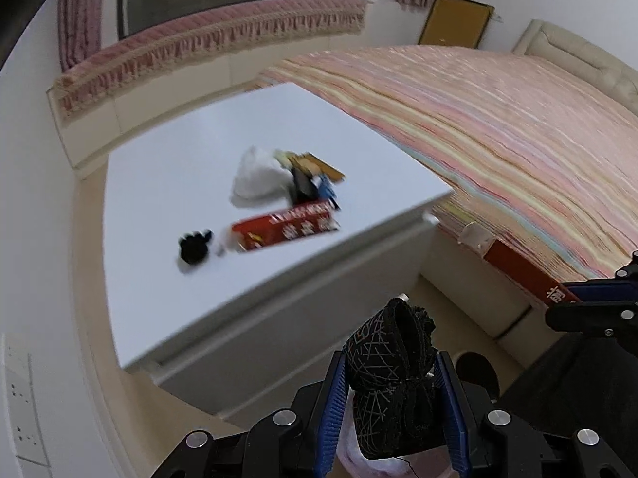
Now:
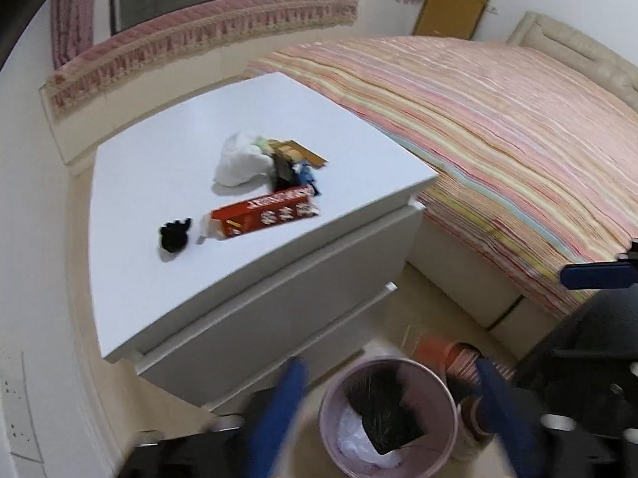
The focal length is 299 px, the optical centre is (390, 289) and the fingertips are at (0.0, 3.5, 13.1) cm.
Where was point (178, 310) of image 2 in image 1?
[199, 322]
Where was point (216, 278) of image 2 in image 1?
[238, 291]
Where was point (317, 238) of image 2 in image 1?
[337, 253]
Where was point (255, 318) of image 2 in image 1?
[272, 330]
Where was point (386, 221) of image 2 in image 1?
[402, 235]
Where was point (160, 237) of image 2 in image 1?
[179, 249]
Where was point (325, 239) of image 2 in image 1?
[345, 253]
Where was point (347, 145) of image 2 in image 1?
[364, 158]
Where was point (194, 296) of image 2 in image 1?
[216, 309]
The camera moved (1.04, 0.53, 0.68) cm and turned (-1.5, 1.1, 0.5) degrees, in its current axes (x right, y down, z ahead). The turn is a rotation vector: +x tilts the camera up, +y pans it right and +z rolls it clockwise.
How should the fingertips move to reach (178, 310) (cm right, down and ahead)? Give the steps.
Match in image 1: (199, 322)
Lens distortion: too large to triangulate
Depth by eye ≈ 17.5 cm
Right of the camera ≈ -15.2 cm
Down from the camera ≈ 1.5 cm
From the fingertips = (right, down, depth) − fingertips = (-15.2, 1.5, 17.5) − (0.0, 3.5, 13.1) = (-15.2, -2.0, 4.4) cm
Between the fingers? no
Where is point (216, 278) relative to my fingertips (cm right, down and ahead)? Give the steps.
Match in image 1: (238, 291)
Lens distortion: too large to triangulate
Depth by eye ≈ 18.7 cm
Right of the camera ≈ -12.4 cm
Down from the camera ≈ -0.7 cm
From the fingertips = (right, down, depth) − fingertips = (-12.4, -0.7, 18.7) − (0.0, 3.5, 13.1) = (-12.4, -4.2, 5.6) cm
Between the fingers? no
